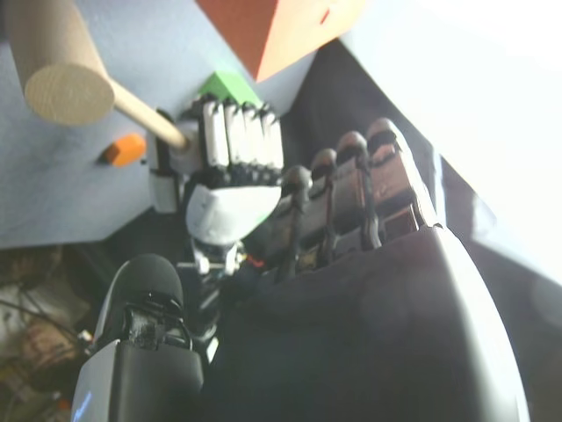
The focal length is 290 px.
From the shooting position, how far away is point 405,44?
54.9cm

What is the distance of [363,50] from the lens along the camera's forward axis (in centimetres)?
60.7
